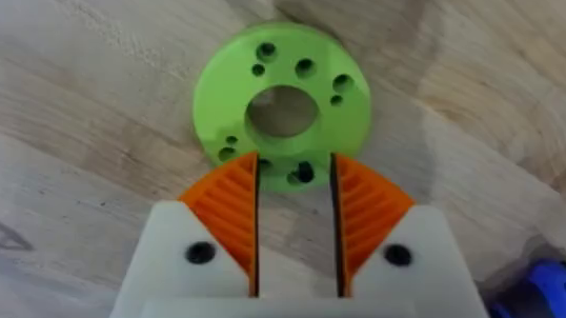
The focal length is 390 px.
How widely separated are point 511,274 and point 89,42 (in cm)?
30.9

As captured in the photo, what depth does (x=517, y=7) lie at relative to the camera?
0.181 meters

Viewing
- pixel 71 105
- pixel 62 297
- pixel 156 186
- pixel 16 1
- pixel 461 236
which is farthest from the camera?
pixel 62 297

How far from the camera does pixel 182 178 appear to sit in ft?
0.757

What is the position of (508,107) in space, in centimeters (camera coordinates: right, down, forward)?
(12.5, -2.8, 20.8)

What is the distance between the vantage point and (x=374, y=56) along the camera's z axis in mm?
193

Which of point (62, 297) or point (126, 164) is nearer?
point (126, 164)

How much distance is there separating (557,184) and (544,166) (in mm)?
18

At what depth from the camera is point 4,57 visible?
0.193m

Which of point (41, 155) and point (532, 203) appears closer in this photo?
point (41, 155)

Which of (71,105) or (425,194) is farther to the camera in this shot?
(425,194)

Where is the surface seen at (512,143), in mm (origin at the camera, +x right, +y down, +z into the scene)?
(134, -9, 220)

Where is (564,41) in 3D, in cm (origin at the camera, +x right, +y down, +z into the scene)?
(14.3, -6.0, 19.0)

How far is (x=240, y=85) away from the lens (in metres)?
0.180

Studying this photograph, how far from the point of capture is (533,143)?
0.220 metres

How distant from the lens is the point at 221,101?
18.4 cm

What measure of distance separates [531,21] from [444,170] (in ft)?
0.296

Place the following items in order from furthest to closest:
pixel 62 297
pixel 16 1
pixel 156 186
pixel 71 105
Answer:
pixel 62 297, pixel 156 186, pixel 71 105, pixel 16 1

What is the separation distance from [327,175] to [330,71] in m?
0.060

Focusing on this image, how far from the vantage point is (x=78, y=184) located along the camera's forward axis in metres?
0.232

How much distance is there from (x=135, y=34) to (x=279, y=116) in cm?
8.1

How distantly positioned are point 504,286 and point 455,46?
196 millimetres

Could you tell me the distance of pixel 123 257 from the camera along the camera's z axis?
0.867ft
